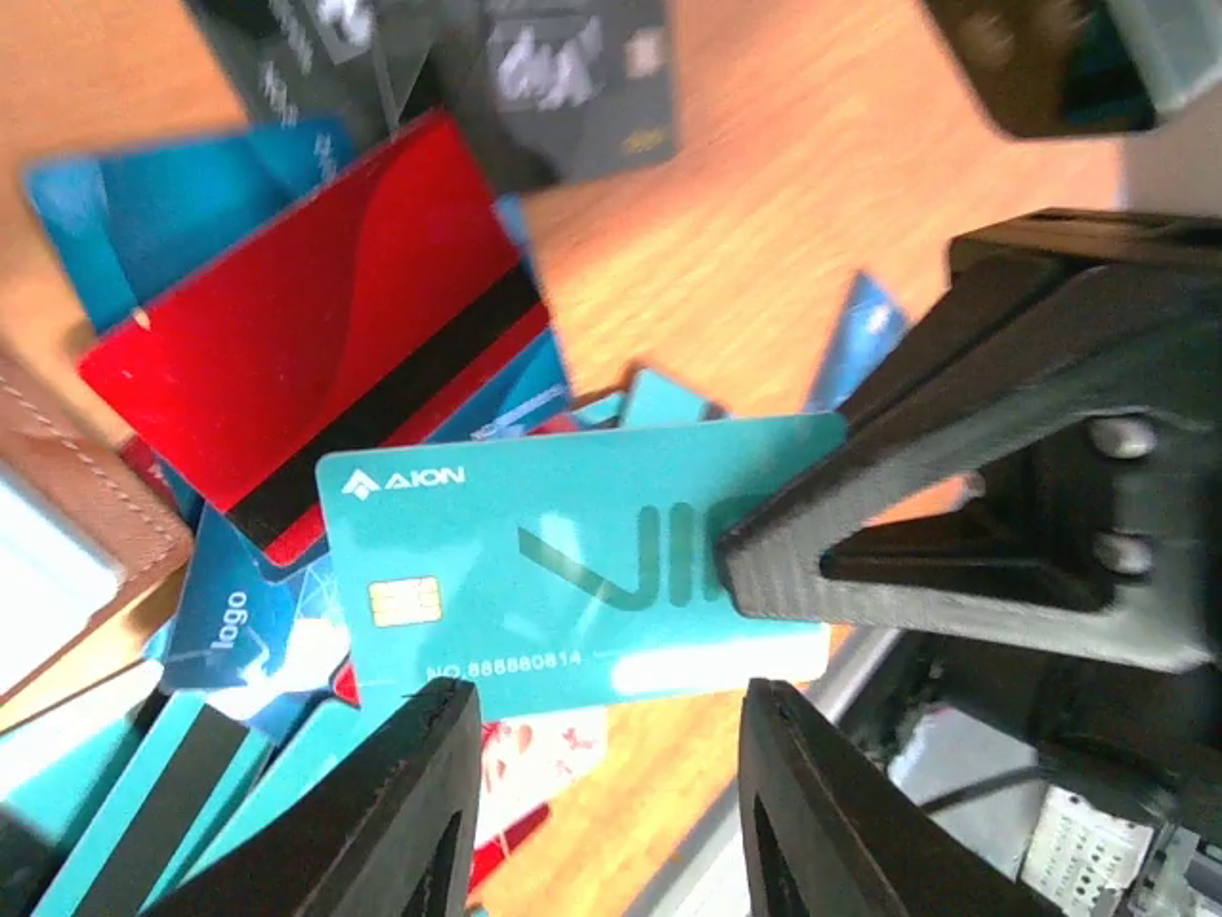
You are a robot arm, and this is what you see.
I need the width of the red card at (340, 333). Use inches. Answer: 2.1
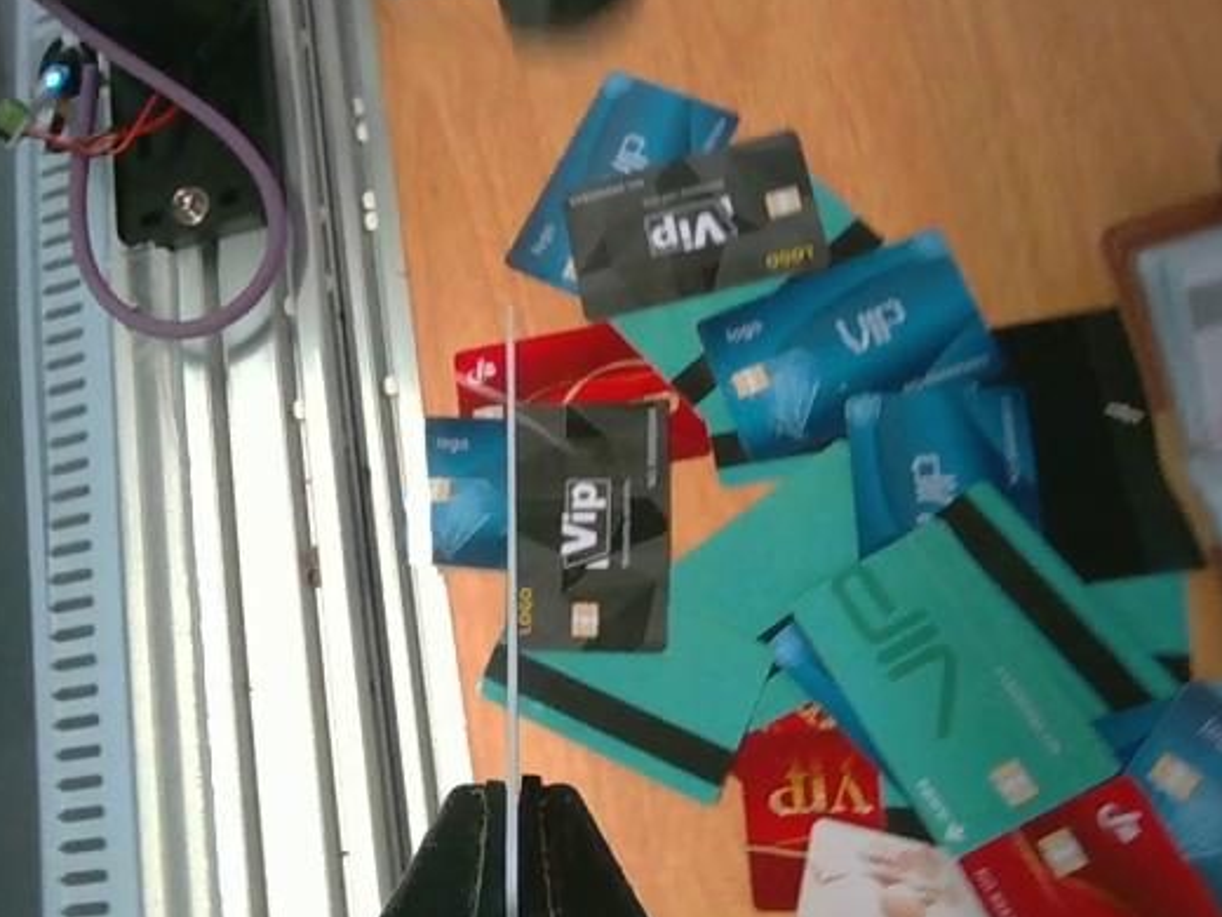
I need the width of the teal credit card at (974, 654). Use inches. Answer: 3.0
